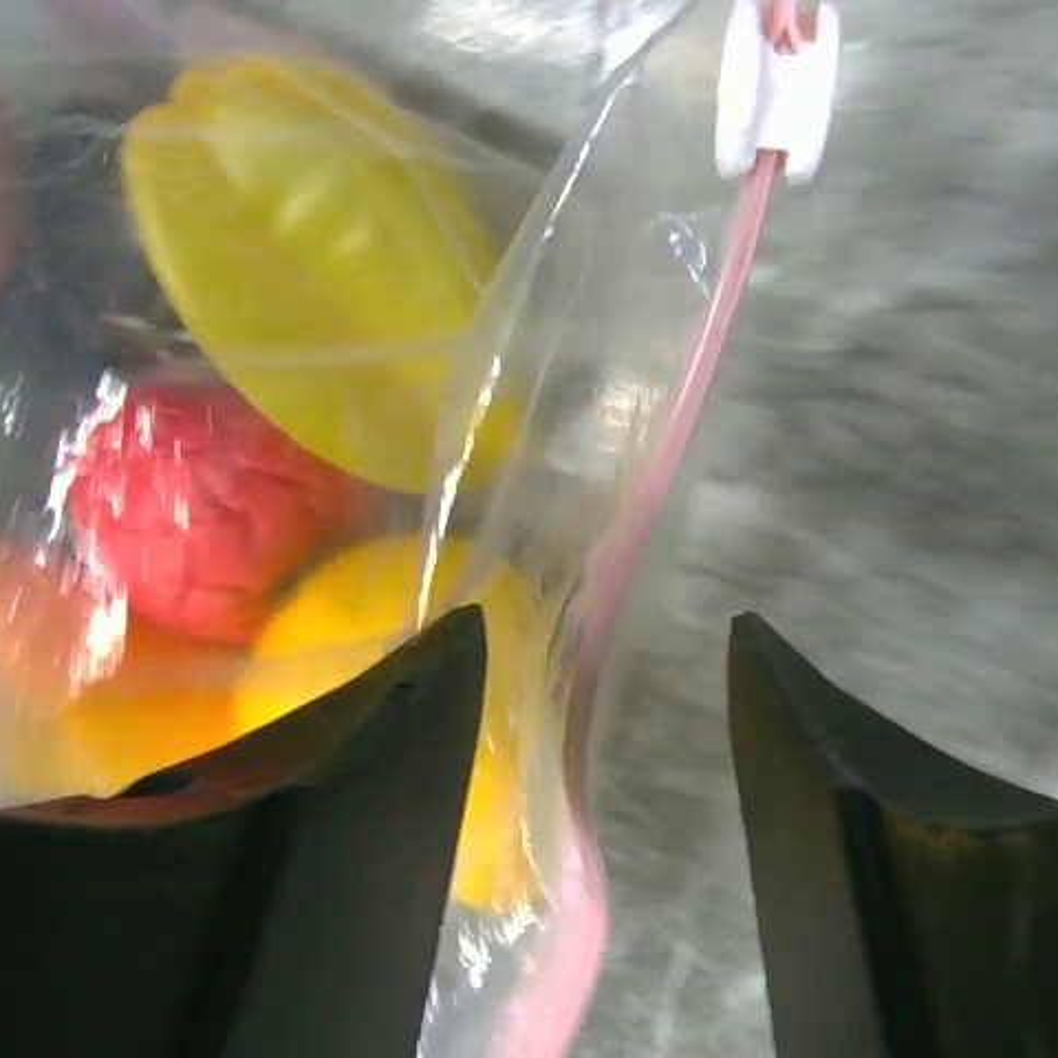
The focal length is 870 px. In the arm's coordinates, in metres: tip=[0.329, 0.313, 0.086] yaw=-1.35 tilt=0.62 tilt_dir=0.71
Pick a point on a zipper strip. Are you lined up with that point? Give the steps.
Zipper strip: at (649, 474)
Going straight down, the gripper lands at: (702, 511)
Offset right in the image ~ -0.013 m
Offset up in the image ~ 0.008 m
Image right, in the arm's axes = (cos(yaw), sin(yaw)) = (cos(-1.35), sin(-1.35)) = (0.219, -0.976)
Image up, in the arm's axes = (-sin(yaw), cos(yaw)) = (0.976, 0.219)
Move = offset right * image right + offset up * image up = -0.013 * (0.219, -0.976) + 0.008 * (0.976, 0.219) = (0.005, 0.014) m
Goal = tip + move = (0.329, 0.313) + (0.005, 0.014) = (0.334, 0.327) m
Distance to move = sqrt(0.005**2 + 0.014**2) = 0.015 m
Lined up (within 0.02 m)? 0.015 < 0.02, so yes
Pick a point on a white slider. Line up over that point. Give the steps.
White slider: at (774, 89)
Going straight down, the gripper lands at: (702, 511)
Offset right in the image ~ 0.013 m
Offset up in the image ~ 0.091 m
Image right, in the arm's axes = (cos(yaw), sin(yaw)) = (cos(-1.35), sin(-1.35)) = (0.219, -0.976)
Image up, in the arm's axes = (-sin(yaw), cos(yaw)) = (0.976, 0.219)
Move = offset right * image right + offset up * image up = 0.013 * (0.219, -0.976) + 0.091 * (0.976, 0.219) = (0.092, 0.007) m
Goal = tip + move = (0.329, 0.313) + (0.092, 0.007) = (0.421, 0.320) m
Distance to move = sqrt(0.092**2 + 0.007**2) = 0.092 m
Lined up to begin with (within 0.02 m)? 0.092 >= 0.02, so no
